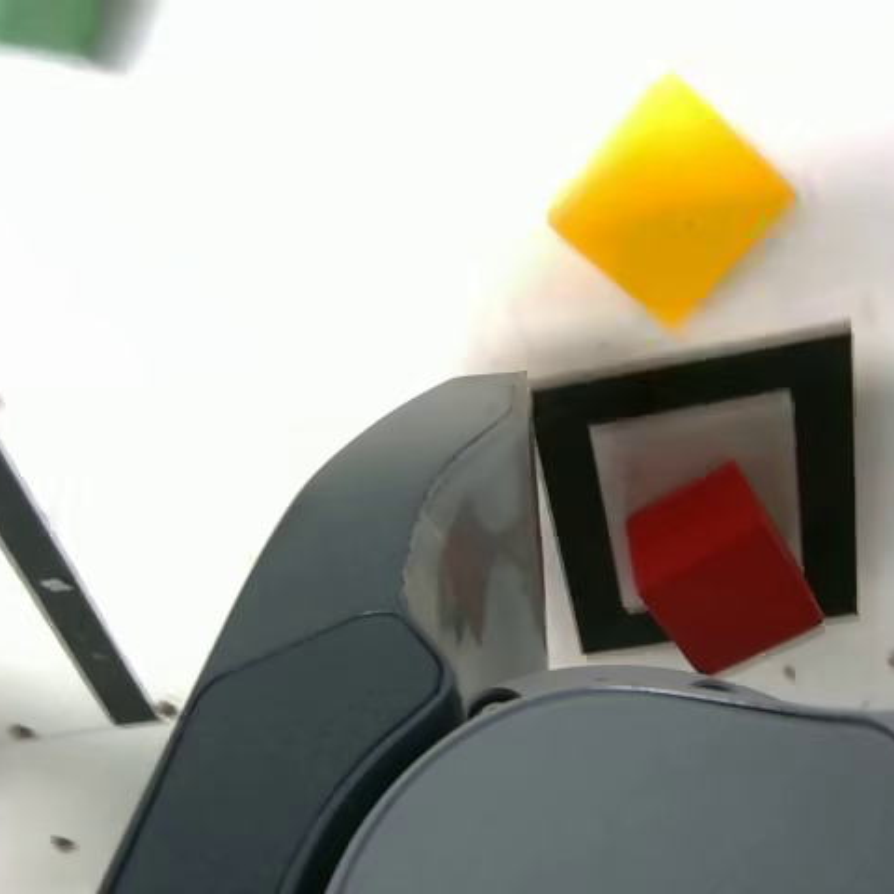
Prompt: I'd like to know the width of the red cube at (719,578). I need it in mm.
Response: Around 42mm

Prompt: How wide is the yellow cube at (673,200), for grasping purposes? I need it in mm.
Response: Around 38mm

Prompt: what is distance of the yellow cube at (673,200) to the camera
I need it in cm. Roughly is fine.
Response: Around 16cm

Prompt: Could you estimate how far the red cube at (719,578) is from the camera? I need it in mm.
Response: Around 203mm

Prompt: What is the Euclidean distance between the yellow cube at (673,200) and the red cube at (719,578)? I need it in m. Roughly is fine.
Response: Around 0.10m

